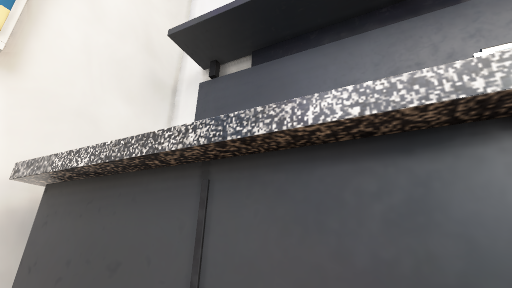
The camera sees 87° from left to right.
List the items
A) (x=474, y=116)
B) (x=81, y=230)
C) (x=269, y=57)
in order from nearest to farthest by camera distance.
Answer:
(x=474, y=116)
(x=81, y=230)
(x=269, y=57)

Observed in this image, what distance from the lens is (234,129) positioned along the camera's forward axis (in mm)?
440

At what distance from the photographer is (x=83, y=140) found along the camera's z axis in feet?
3.514

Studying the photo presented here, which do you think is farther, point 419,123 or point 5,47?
point 5,47

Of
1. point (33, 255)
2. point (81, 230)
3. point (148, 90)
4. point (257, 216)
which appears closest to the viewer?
point (257, 216)

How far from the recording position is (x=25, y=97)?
36.12 inches

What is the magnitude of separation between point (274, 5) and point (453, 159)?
0.994 m

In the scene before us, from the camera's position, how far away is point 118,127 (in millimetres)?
1220

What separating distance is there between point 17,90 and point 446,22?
59.00 inches

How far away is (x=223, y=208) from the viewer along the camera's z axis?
18.84 inches

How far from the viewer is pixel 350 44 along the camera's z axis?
3.680ft

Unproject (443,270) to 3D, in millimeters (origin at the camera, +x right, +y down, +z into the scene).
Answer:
(216, 146, 312)

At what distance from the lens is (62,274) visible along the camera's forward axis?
61.3 centimetres

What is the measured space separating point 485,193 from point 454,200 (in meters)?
0.032

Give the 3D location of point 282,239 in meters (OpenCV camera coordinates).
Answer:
(0.040, 0.145, 0.411)

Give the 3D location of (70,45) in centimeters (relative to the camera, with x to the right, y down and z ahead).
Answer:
(-74.0, -39.3, 108.0)

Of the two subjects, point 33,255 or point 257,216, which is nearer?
point 257,216

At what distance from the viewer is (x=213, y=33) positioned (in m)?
1.278

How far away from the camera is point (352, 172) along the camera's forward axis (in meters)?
0.398

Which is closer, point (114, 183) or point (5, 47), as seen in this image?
point (114, 183)

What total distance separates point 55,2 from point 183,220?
1.090m

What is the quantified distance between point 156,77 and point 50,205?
91.0 cm

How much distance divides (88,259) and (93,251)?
0.064 ft
